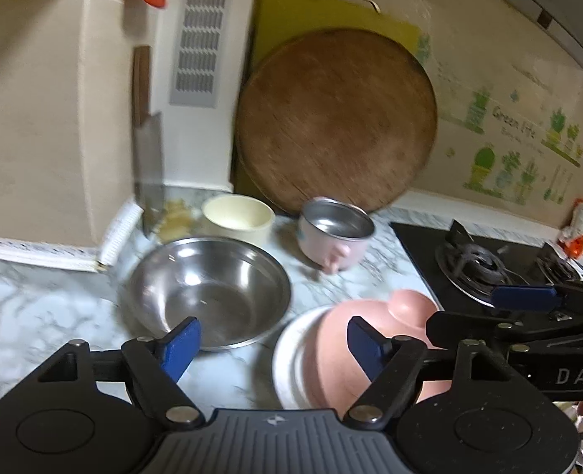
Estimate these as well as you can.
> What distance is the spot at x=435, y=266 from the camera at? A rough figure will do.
57 centimetres
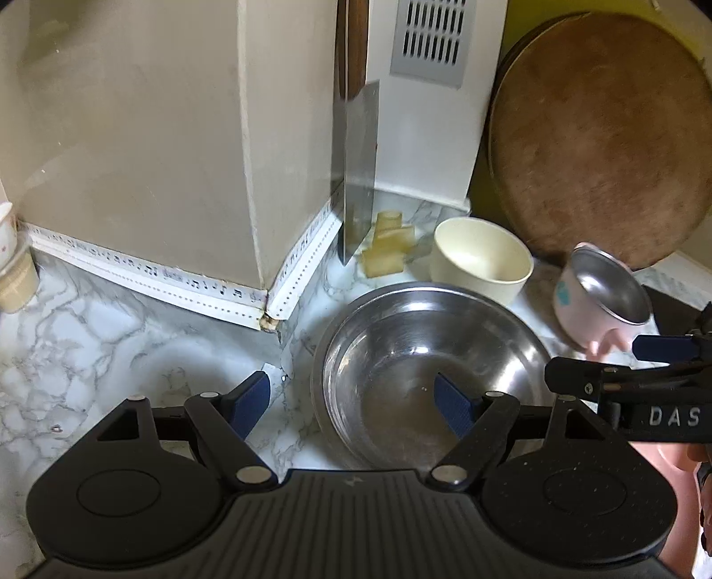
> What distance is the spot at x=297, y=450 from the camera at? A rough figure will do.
23 centimetres
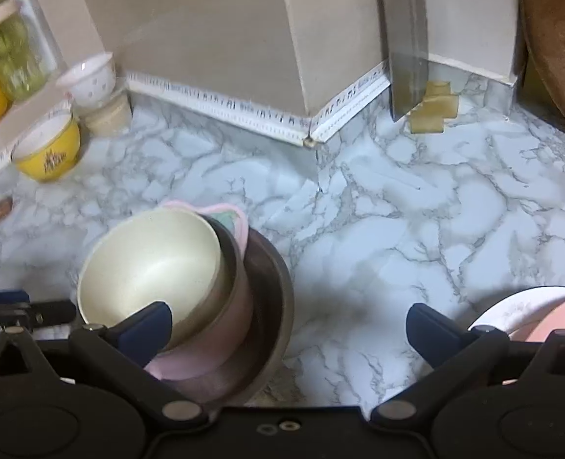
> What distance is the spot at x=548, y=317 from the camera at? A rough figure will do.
20 centimetres
